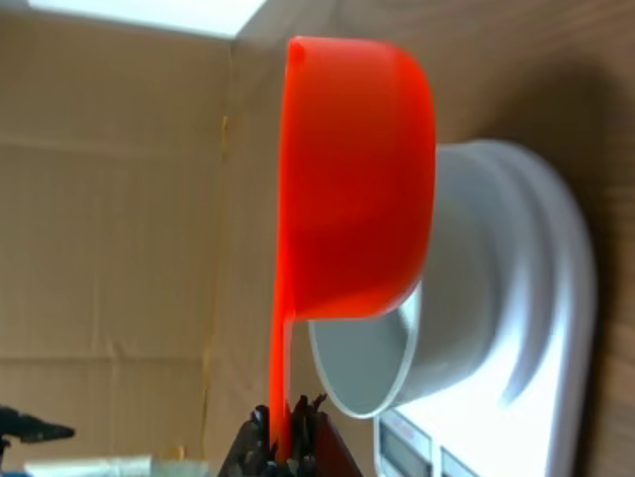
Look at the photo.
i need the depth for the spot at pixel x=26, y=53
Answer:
The depth is 0.917 meters.
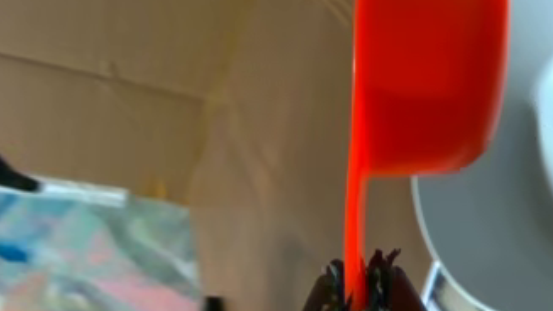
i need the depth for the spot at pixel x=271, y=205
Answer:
The depth is 0.618 meters.
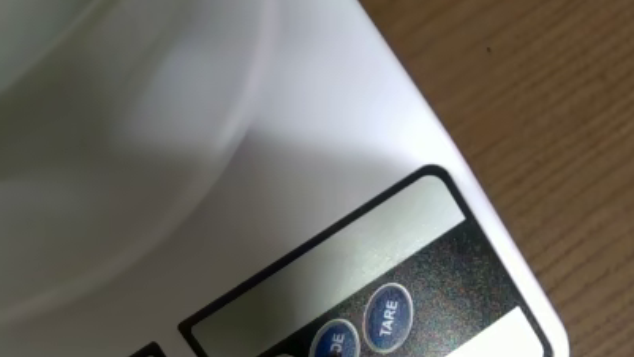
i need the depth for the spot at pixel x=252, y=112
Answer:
The depth is 0.113 meters.
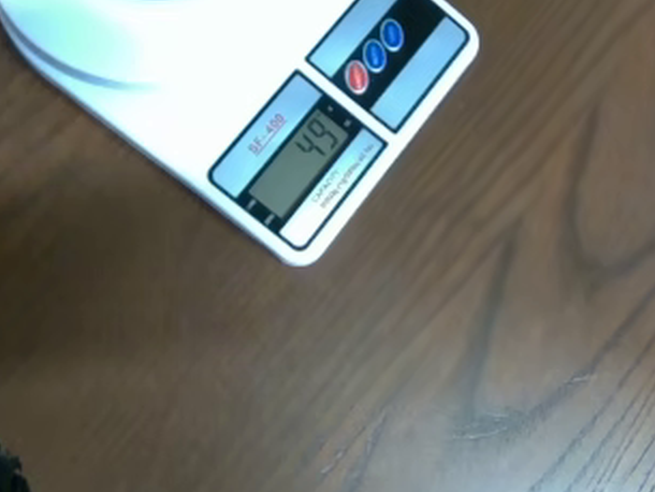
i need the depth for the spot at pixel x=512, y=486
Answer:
The depth is 0.319 meters.
